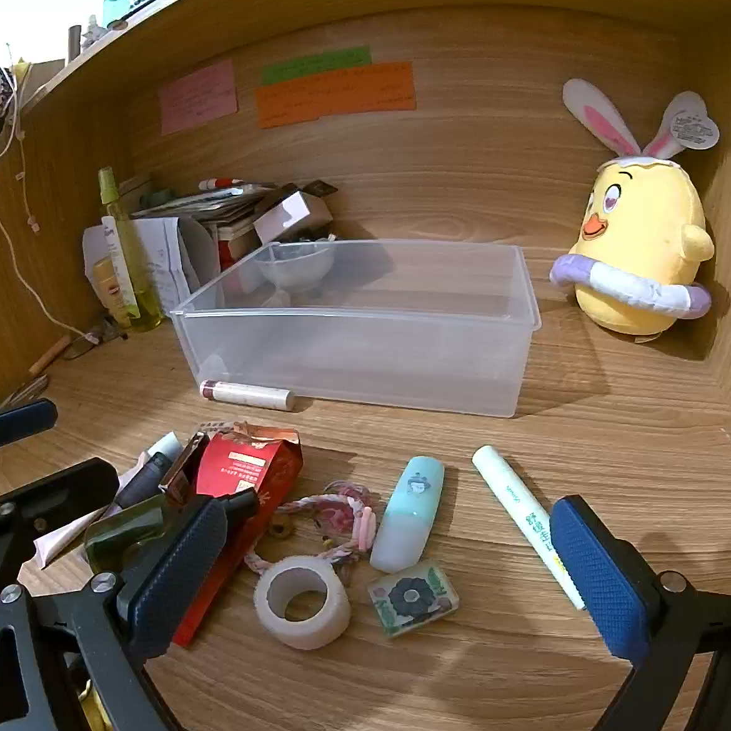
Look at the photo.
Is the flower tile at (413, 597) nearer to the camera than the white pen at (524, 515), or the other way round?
flower tile
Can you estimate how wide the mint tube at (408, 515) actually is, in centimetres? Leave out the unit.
2.5
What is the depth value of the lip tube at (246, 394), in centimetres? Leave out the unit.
27.7
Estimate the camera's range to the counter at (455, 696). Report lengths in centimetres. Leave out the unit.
12.0
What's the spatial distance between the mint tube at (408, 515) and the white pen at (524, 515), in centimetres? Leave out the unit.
5.8
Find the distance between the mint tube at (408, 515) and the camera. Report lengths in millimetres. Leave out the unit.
184
